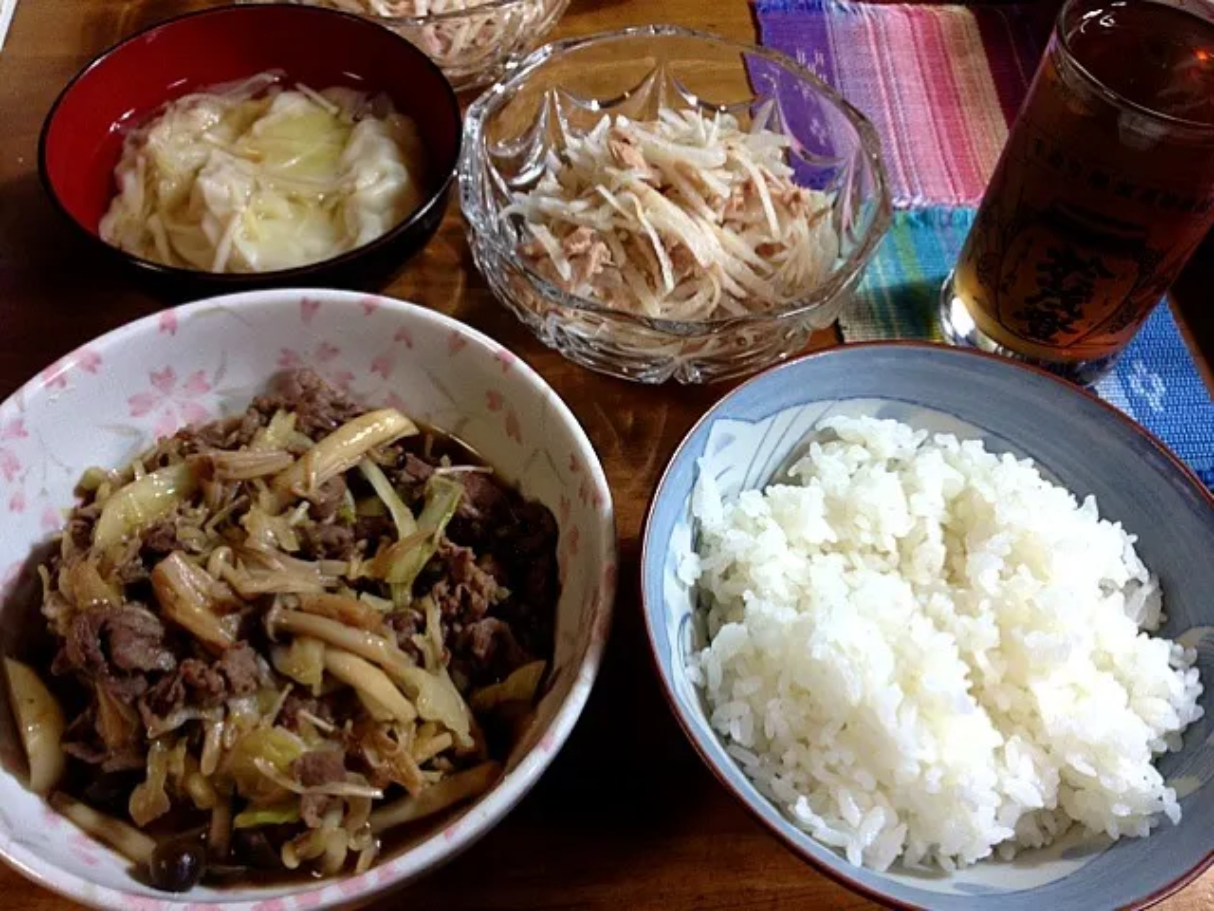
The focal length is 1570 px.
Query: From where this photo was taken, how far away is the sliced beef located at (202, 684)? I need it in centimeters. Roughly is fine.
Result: 38 cm
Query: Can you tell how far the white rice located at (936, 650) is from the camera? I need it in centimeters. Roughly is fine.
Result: 39 cm
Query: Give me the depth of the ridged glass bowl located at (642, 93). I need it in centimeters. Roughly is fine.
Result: 54 cm
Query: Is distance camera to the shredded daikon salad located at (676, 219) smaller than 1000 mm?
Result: yes
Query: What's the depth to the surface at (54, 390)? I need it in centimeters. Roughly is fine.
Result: 42 cm
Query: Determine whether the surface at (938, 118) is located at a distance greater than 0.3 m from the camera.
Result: yes
